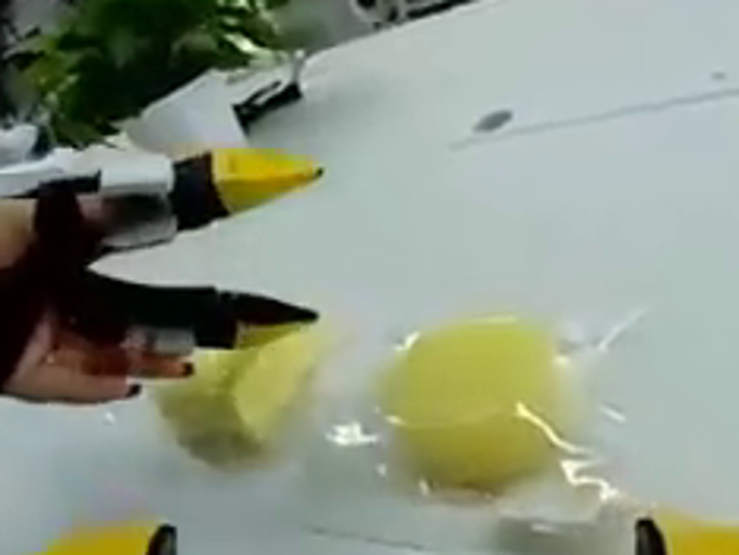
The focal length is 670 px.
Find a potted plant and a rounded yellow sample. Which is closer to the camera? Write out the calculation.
Potted plant: pixel (143, 42), depth ≈ 73.8 cm
Rounded yellow sample: pixel (475, 398), depth ≈ 26.4 cm
Depths: 26.4 < 73.8
Closer to the camera: rounded yellow sample
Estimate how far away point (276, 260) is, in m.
0.561
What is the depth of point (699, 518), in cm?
21.1
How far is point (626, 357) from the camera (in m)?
0.297
